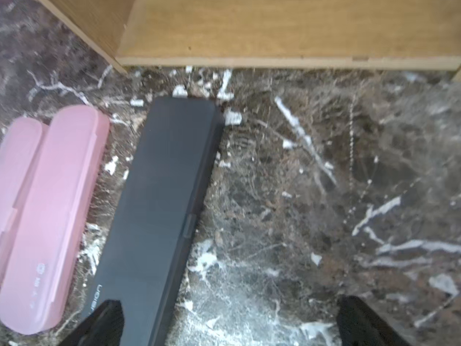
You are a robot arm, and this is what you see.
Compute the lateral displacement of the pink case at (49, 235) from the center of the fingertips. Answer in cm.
The left/right gap between the gripper fingers and the pink case at (49, 235) measures 17.6 cm to the left.
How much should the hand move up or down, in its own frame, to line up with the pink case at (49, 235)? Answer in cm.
The up/down move of the end effector in its own frame that lines it up with the pink case at (49, 235) is 7.1 cm down.
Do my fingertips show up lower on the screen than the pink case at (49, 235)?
Yes.
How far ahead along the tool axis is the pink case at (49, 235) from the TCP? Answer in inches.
Measured along the approach axis, the fingertips are short of the pink case at (49, 235) by 5.1 in.
